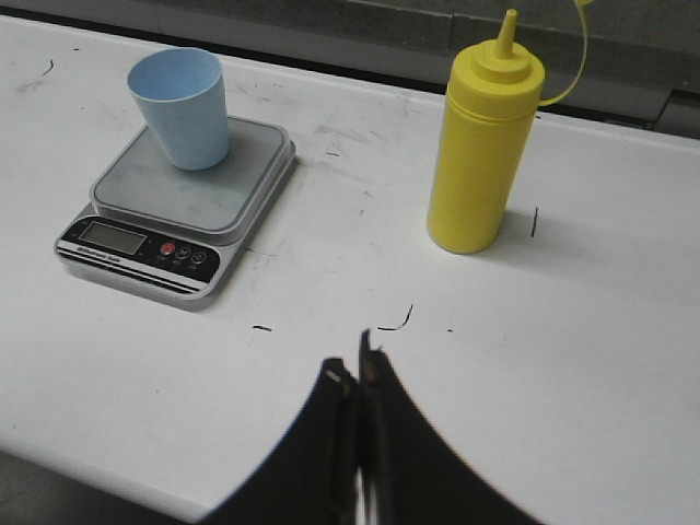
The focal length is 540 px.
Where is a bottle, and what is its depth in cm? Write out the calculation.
Pixel: (497, 77)
Edges: (443, 121), (525, 140)
Apparent size = sqrt((525 - 443)**2 + (140 - 121)**2) = 84 px
Physical size ~ 5.8 cm
Depth = focal length * physical size / apparent size = 540 * 5.8 / 84 = 37.3 cm
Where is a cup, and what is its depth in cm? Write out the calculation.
Pixel: (176, 84)
Edges: (149, 126), (223, 89)
Apparent size = sqrt((223 - 149)**2 + (126 - 89)**2) = 83 px
Physical size ~ 6.8 cm
Depth = focal length * physical size / apparent size = 540 * 6.8 / 83 = 44.2 cm
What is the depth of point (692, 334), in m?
0.420
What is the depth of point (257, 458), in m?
0.362
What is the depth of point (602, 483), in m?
0.351
